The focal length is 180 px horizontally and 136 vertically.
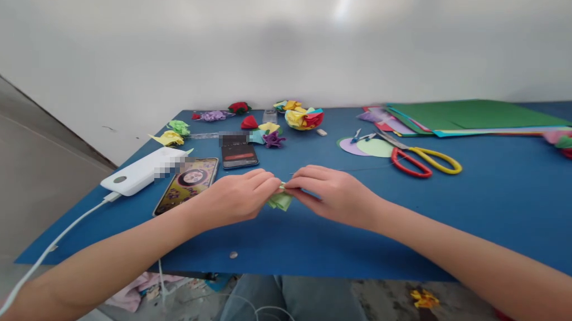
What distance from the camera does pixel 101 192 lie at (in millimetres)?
282

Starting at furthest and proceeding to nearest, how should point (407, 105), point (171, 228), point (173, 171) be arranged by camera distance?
1. point (407, 105)
2. point (173, 171)
3. point (171, 228)

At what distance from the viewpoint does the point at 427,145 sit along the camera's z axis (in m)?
0.444

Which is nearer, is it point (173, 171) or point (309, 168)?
point (309, 168)

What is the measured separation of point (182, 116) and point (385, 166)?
0.629 m

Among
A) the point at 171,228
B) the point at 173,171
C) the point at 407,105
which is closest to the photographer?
the point at 171,228

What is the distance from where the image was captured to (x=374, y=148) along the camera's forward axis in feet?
1.404

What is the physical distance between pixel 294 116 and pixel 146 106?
1.917 feet

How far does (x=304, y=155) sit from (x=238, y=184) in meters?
0.232

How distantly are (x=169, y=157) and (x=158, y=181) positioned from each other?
0.234ft

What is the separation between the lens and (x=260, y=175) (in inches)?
8.28

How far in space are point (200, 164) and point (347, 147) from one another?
333mm

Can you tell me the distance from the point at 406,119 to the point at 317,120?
0.910 ft

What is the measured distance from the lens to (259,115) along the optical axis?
0.585 m

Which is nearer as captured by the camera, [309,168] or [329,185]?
[329,185]

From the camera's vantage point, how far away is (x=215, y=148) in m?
0.412

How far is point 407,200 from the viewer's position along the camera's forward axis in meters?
0.310

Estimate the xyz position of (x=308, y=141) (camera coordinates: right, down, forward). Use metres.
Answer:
(0.053, -0.063, 0.453)

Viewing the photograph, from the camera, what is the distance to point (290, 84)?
64.9 cm

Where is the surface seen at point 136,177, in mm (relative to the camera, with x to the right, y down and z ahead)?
(-269, 42, 288)

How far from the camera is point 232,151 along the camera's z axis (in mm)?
386

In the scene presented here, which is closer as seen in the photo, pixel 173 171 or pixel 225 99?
pixel 173 171

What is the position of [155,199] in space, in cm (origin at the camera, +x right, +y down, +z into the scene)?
(-21.7, 8.6, 27.0)
